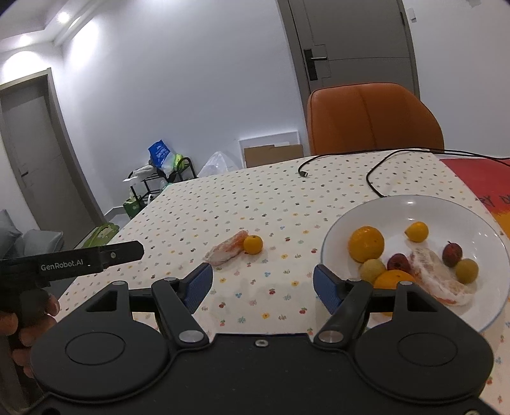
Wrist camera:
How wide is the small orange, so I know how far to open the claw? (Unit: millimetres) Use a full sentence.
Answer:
To fit around the small orange, the fingers should spread 25 millimetres.
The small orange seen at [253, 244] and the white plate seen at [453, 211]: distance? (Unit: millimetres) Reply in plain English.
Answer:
Straight-line distance, the small orange to the white plate: 257 millimetres.
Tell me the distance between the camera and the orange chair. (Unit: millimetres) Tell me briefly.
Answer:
The scene depth at the orange chair is 631 millimetres.
